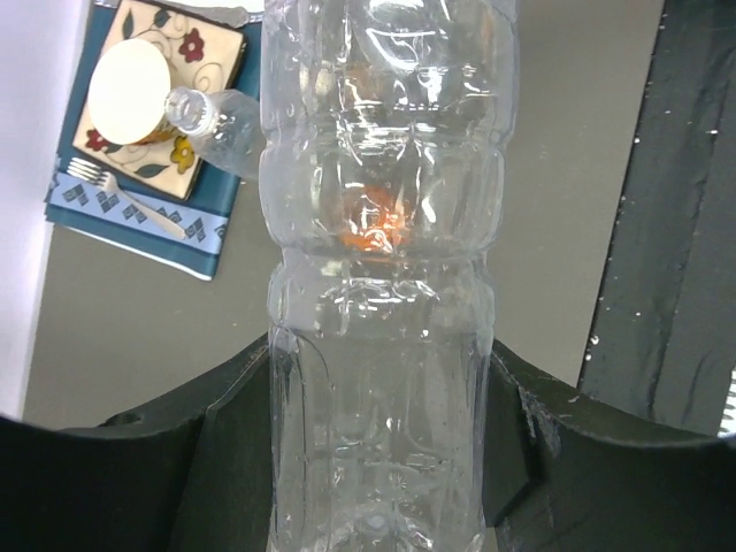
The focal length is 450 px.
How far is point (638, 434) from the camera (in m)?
0.065
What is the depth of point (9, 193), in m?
0.603
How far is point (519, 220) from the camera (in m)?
0.438
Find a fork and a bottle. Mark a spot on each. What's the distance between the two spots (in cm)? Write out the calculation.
Fork: at (83, 169), depth ≈ 60.0 cm
Bottle: at (221, 123), depth ≈ 33.1 cm
Offset across the image ≈ 28.1 cm
Depth offset = 60.0 - 33.1 = 26.9 cm
Total distance = sqrt(offset across the image^2 + depth offset^2) = sqrt(28.1^2 + 26.9^2) = 38.9 cm
